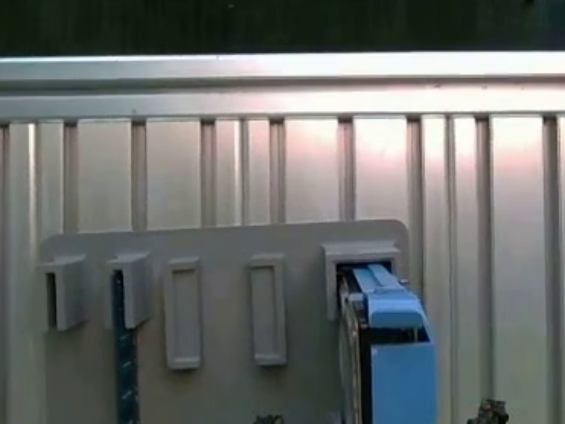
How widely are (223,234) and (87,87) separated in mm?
117

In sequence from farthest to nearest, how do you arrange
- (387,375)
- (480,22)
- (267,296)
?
(480,22) → (267,296) → (387,375)

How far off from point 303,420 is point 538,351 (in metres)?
0.14

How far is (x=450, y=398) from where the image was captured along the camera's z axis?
0.34 metres

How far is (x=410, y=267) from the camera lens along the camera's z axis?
344 mm

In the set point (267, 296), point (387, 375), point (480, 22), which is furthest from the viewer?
point (480, 22)

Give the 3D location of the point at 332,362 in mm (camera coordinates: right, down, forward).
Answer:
(29, 84, 339)

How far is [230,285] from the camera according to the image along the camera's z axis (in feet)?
1.12

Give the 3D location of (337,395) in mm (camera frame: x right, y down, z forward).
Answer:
(31, 102, 340)

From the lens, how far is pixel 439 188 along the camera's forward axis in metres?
0.34

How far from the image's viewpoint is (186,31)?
1162 mm

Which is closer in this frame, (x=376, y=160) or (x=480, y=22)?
(x=376, y=160)

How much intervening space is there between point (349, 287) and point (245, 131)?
123mm

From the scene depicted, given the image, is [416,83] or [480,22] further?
[480,22]

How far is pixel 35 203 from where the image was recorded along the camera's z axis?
35.8 centimetres

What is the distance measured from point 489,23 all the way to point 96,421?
1.04 metres

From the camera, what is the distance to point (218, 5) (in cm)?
115.8

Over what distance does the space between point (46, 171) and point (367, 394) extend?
24.5 centimetres

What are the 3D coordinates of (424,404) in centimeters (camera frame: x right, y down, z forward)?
(4.5, 6.0, 18.8)

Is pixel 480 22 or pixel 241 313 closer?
pixel 241 313

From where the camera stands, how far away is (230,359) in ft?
1.13

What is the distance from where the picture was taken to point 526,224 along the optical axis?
0.34 metres

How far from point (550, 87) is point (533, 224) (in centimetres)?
8.1
